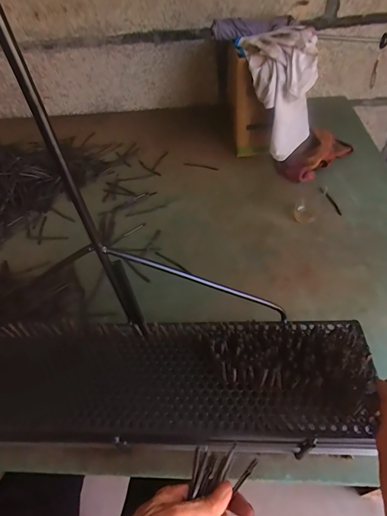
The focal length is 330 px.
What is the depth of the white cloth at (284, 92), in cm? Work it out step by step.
Edges: (245, 36), (282, 161)
True size ≈ 28.5 cm
Size in pixels = √((282 - 245)² + (161 - 36)²) = 130 px
Depth = focal length · true size / size in pixels = 330 · 28.5 / 130 = 72.3 cm
